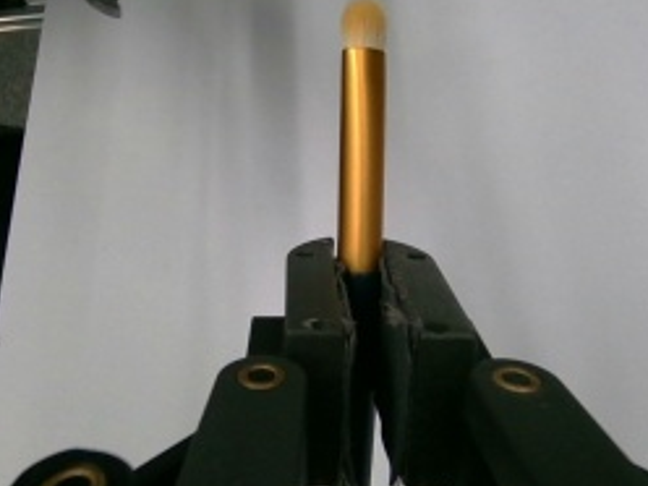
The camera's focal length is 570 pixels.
| point (495, 385) camera depth | 69 mm |
| camera-nearest of point (615, 244) and point (53, 108) | point (615, 244) |
| distance from camera to point (442, 479) | 76 mm |
| depth to point (288, 50) | 290 mm |
| depth at point (126, 176) | 262 mm |
| point (40, 48) camera distance | 296 mm |
